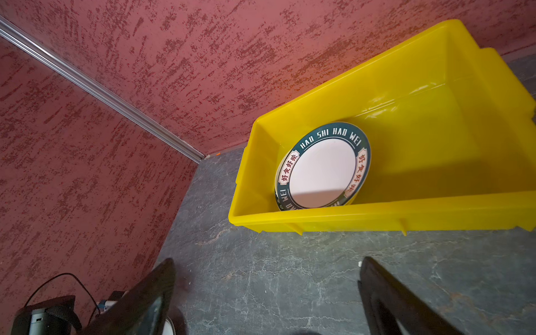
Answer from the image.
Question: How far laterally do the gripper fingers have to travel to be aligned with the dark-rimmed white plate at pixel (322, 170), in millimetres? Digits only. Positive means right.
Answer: 99

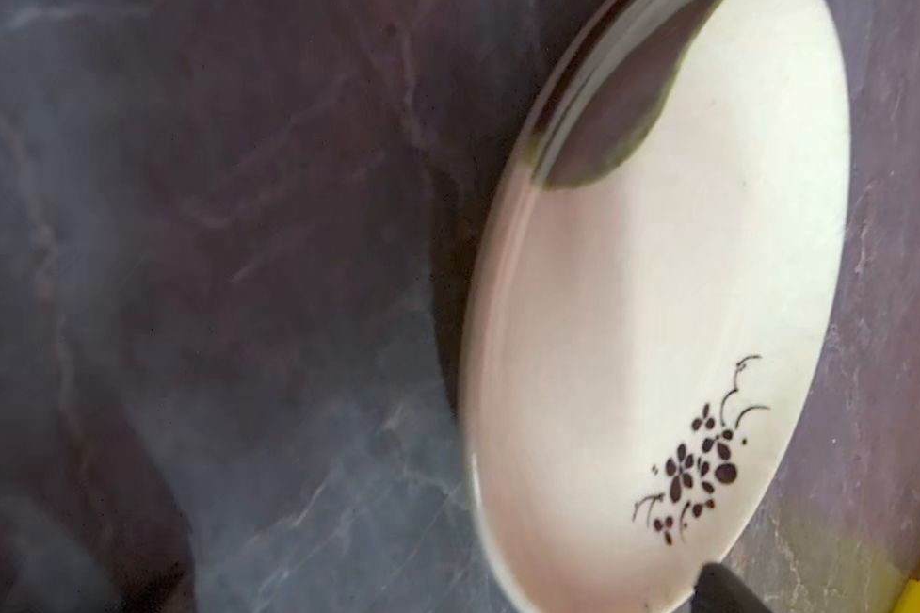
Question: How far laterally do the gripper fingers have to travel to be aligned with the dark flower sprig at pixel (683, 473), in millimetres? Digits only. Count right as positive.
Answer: 69

